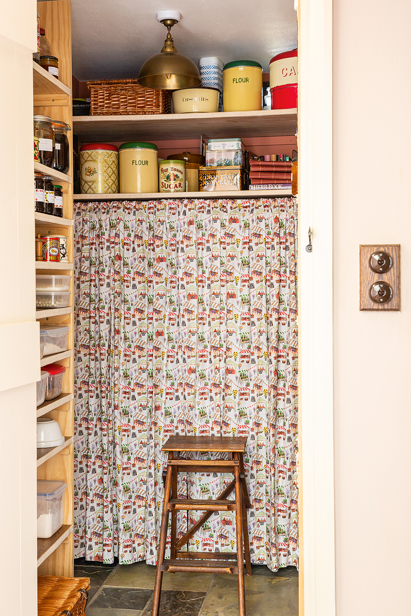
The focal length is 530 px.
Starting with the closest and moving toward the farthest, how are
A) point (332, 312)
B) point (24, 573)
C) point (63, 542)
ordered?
point (332, 312) < point (24, 573) < point (63, 542)

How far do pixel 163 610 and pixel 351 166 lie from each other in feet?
7.78

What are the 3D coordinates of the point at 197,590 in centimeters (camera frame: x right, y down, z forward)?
(-4, 147, 275)

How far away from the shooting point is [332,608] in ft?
3.44

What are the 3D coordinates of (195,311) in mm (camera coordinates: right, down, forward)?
(-54, 22, 2928)

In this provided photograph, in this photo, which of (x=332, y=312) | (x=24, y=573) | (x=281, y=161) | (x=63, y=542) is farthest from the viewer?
(x=281, y=161)

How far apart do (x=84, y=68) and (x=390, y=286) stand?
2.76 m

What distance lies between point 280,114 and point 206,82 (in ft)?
1.62

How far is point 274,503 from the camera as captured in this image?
9.48 feet

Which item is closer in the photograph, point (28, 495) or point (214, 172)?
point (28, 495)

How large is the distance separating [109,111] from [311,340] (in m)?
2.26

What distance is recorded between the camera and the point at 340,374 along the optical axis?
1059mm

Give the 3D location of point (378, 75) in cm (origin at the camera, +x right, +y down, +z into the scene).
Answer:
(34, -46, 104)

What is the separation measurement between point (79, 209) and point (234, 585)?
2.21m

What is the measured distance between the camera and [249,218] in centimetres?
286

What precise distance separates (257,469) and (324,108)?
7.47ft

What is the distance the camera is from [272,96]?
9.08ft

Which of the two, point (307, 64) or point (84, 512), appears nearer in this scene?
point (307, 64)

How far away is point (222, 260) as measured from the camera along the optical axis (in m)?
2.91

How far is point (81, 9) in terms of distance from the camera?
2430 millimetres

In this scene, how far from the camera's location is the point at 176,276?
2.94m

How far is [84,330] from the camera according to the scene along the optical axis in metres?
2.99

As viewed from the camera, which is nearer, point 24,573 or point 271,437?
point 24,573
